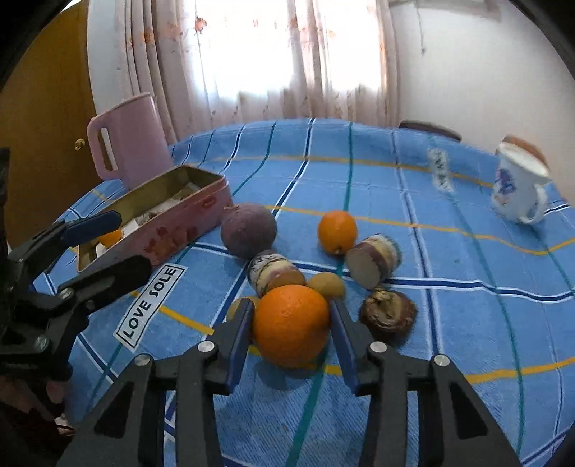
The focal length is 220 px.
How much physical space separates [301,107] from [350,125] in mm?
1100

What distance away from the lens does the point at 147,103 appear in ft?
1.089

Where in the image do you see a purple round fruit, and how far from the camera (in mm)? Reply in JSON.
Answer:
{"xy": [248, 230], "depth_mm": 167}

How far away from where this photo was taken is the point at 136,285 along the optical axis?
0.290 feet

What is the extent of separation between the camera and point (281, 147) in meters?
0.382

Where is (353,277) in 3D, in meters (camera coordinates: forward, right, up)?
(0.164, 0.049, -0.023)

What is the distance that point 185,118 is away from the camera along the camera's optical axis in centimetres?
87.3

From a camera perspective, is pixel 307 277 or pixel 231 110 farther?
pixel 231 110

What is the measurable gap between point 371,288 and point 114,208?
34.9cm

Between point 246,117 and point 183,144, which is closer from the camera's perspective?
point 183,144

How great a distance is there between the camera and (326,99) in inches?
51.51

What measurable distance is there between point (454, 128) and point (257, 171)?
7.675 feet

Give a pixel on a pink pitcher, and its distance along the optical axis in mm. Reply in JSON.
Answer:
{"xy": [129, 147], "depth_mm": 354}

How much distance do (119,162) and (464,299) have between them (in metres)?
0.625

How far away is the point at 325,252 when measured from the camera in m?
0.194

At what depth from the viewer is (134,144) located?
356mm

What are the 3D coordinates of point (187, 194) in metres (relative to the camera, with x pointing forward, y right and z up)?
(0.316, -0.162, 0.083)

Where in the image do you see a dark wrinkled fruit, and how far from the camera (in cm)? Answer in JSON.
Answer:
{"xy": [388, 316], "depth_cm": 11.8}

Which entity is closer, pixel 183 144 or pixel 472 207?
pixel 472 207

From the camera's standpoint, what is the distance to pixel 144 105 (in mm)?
327
